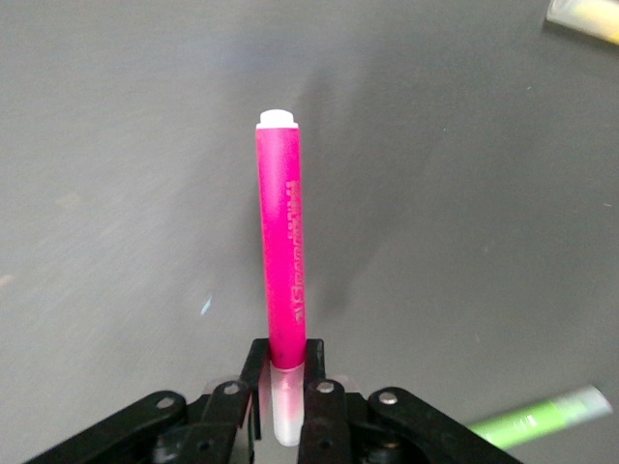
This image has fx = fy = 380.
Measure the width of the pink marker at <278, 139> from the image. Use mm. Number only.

15

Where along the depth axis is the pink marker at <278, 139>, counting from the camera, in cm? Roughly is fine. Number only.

13

